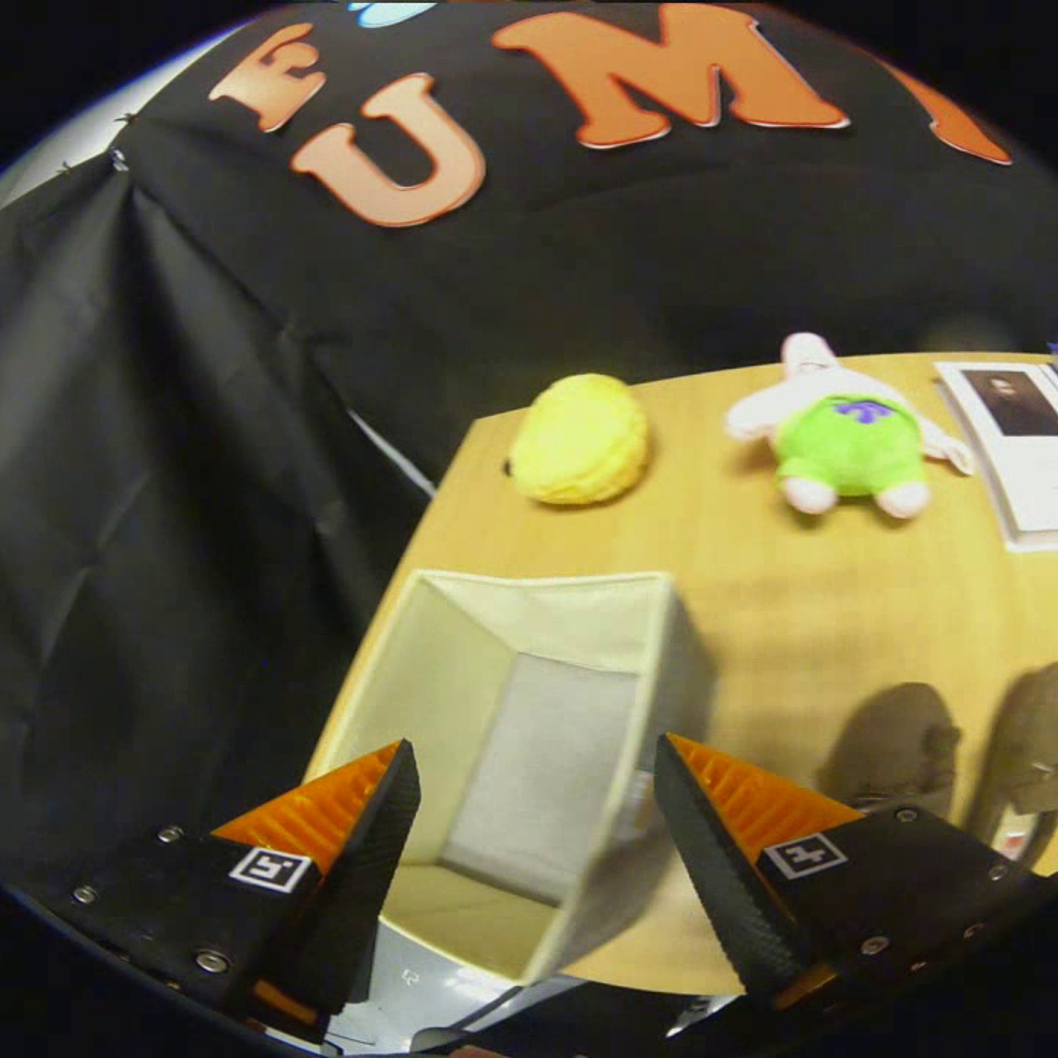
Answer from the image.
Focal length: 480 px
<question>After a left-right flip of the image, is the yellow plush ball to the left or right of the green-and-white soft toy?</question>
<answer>right</answer>
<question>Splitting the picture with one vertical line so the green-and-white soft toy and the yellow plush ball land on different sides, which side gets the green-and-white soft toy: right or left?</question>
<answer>right</answer>
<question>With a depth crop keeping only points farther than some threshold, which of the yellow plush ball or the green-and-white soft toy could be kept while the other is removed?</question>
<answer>the yellow plush ball</answer>
